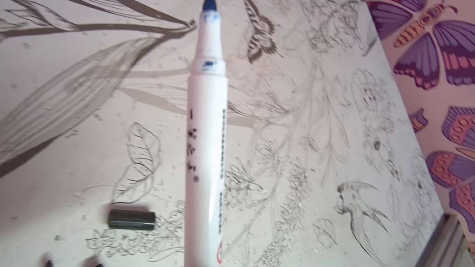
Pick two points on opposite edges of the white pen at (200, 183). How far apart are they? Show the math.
True span ~ 1.2 cm
Edge pixels: (186, 183), (224, 184)
Span in pixels = sqrt((224 - 186)**2 + (184 - 183)**2) = 38 px
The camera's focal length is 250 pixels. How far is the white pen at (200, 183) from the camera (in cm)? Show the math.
Depth = focal length * true span / span in pixels = 250 * 1.2 / 38 = 7.9 cm
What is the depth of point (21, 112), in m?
0.174
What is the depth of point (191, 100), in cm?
8.0
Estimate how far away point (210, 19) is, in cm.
8.2
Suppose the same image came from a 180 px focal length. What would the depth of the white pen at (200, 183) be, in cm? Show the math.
Depth = focal length * true span / span in pixels = 180 * 1.2 / 38 = 5.7 cm
